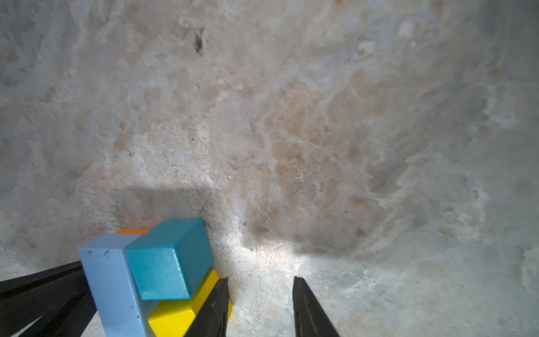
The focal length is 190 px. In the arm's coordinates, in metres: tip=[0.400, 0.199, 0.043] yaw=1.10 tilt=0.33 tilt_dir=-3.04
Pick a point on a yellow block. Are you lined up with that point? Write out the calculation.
Yellow block: at (175, 318)
Spot straight below the gripper: (264, 261)
Error right in the picture ≈ -0.042 m
Error up in the picture ≈ -0.016 m
Picture right, in the arm's axes = (cos(yaw), sin(yaw)) = (cos(1.10), sin(1.10)) = (0.454, 0.891)
Picture up, in the arm's axes = (-sin(yaw), cos(yaw)) = (-0.891, 0.454)
Move = error right × picture right + error up × picture up = -0.042 × (0.454, 0.891) + (-0.016) × (-0.891, 0.454) = (-0.005, -0.045) m
New position = tip + move = (0.400, 0.199) + (-0.005, -0.045) = (0.395, 0.154) m
Distance to move = √((-0.005)² + (-0.045)²) = 0.045 m
Lined up (within 0.02 m)? 0.045 ≥ 0.02, so no
